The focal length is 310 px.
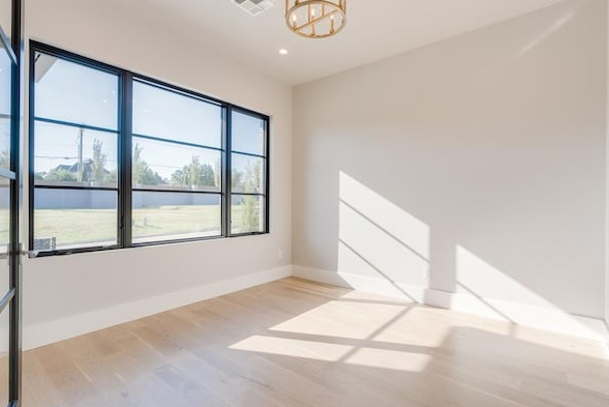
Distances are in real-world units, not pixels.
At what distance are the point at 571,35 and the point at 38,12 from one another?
4650mm

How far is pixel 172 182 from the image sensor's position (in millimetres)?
3626

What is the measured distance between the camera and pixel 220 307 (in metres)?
3.52

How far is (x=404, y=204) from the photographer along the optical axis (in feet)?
12.5

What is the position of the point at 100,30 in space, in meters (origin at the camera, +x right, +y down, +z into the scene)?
(-1.90, -1.61, 2.94)

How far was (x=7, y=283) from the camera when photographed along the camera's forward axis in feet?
4.10

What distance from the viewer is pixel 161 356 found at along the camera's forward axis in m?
2.43

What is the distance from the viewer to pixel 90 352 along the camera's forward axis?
97.7 inches

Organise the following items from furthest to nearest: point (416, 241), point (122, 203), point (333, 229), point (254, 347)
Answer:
1. point (333, 229)
2. point (416, 241)
3. point (122, 203)
4. point (254, 347)

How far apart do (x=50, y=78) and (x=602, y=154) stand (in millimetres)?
4895

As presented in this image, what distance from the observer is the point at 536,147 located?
9.78ft

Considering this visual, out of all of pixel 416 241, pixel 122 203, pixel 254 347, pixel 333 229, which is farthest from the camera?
pixel 333 229

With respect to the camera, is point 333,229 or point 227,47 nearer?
point 227,47

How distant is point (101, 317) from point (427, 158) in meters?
3.79

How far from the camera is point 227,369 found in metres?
2.25

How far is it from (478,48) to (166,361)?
423 centimetres

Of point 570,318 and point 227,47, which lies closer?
point 570,318

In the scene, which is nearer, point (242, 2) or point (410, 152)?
point (242, 2)

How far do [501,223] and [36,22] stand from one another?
15.0 ft

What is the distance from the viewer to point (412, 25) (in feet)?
10.8

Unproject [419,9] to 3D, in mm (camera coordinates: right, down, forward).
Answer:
(1135, -1906, 3019)

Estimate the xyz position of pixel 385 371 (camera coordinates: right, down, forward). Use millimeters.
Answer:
(584, 1209, 2208)

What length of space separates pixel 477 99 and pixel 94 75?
3902mm
